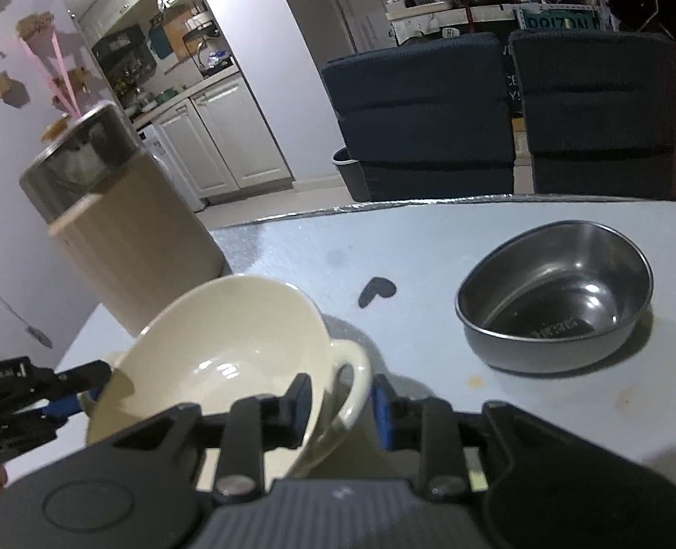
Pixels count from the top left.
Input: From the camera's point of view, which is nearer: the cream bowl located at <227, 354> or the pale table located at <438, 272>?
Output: The cream bowl.
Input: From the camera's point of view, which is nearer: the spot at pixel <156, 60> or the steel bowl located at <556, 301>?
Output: The steel bowl located at <556, 301>.
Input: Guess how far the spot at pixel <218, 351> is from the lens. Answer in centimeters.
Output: Roughly 22.5 centimeters.
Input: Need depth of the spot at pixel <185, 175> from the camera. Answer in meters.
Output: Roughly 2.561 meters.
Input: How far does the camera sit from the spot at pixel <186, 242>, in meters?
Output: Roughly 0.321 meters.
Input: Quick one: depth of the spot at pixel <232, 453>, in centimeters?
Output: Roughly 6.5 centimeters.
